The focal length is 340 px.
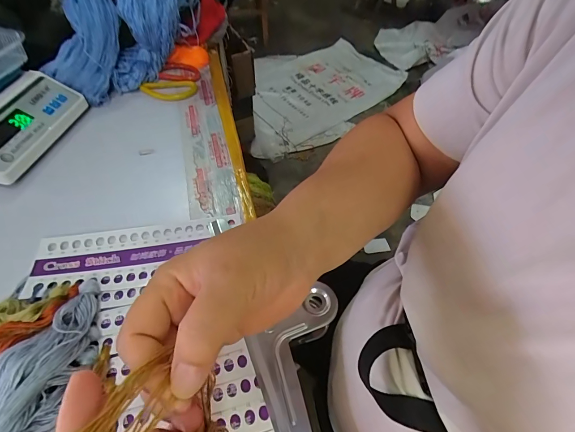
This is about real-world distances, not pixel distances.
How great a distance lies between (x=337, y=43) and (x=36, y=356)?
6.423 feet

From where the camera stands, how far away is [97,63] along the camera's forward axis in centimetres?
54.9

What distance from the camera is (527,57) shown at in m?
0.22

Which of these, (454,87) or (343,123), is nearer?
(454,87)

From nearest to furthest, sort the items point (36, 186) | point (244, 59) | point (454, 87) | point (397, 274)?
point (454, 87) → point (397, 274) → point (36, 186) → point (244, 59)

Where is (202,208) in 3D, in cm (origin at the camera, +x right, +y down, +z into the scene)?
(-11.5, -1.1, 45.6)

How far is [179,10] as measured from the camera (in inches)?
22.81

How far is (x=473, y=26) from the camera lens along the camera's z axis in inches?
71.60

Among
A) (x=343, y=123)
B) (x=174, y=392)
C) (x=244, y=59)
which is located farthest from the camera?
(x=343, y=123)

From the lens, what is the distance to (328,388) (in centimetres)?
39.9

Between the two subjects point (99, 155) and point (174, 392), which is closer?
point (174, 392)

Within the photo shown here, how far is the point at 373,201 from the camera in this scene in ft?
0.91

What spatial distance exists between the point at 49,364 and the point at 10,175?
29.3cm

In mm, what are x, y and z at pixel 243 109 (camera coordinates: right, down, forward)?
(-164, -402, 1268)

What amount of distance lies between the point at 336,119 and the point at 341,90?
23.0 cm

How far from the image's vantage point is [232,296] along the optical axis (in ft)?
0.54

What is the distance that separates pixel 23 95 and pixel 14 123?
45 millimetres

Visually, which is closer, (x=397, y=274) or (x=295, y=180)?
(x=397, y=274)

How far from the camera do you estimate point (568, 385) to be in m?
0.16

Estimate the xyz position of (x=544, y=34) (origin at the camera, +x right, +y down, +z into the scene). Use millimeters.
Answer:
(159, -112, 209)

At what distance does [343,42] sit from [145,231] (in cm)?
181.2

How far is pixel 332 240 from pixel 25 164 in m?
0.46

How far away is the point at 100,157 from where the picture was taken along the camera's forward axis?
49.2cm
